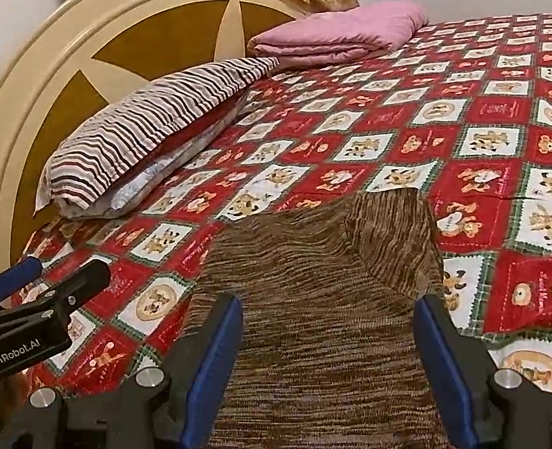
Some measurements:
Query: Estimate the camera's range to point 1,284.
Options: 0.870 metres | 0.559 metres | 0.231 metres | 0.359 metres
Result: 0.231 metres
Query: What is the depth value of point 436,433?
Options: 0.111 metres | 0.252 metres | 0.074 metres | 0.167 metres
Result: 0.167 metres
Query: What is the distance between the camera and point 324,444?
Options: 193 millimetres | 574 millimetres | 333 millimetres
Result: 193 millimetres
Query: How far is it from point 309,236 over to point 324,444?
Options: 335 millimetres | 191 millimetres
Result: 191 millimetres
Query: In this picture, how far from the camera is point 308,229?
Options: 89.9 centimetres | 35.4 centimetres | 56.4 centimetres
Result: 35.4 centimetres
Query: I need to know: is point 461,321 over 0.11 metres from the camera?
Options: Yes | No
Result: Yes
